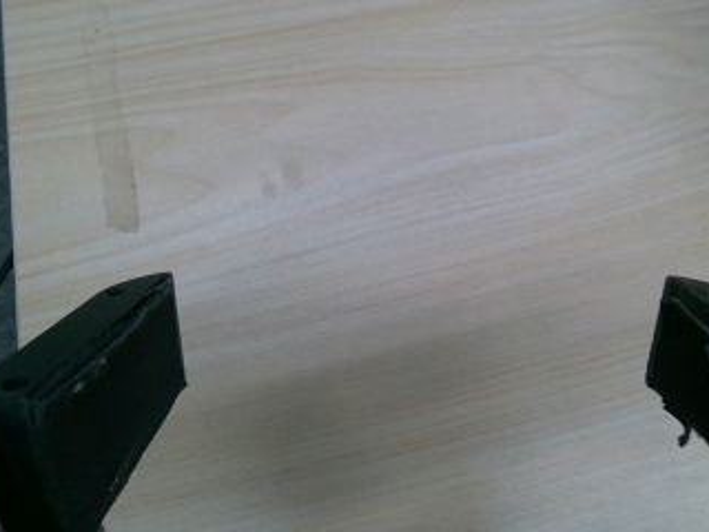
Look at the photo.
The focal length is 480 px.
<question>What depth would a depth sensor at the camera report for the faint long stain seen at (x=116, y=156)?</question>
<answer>approximately 6.0 in</answer>
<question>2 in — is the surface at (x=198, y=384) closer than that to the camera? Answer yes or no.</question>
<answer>no</answer>
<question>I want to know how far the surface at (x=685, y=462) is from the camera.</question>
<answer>approximately 5.0 in</answer>
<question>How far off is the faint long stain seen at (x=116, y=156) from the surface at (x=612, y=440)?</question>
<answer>approximately 6.6 in</answer>
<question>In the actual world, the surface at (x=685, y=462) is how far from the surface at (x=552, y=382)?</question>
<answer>approximately 1.6 in</answer>
